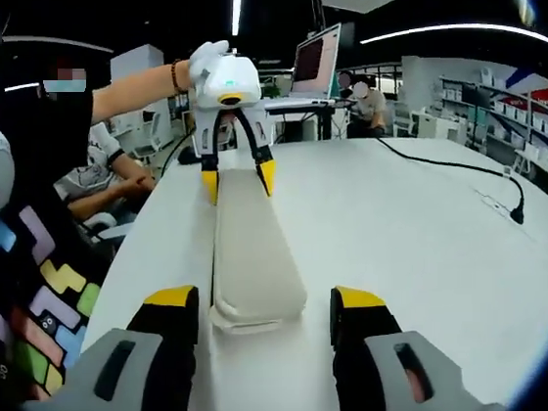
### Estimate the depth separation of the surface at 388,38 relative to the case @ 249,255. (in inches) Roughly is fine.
119 in

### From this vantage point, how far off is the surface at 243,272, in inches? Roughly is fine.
5 in

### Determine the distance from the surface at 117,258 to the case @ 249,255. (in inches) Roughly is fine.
6 in

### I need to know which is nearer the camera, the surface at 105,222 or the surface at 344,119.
the surface at 105,222

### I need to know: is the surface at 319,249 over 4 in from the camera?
yes

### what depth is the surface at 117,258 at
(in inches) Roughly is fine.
7 in

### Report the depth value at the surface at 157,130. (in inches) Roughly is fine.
93 in

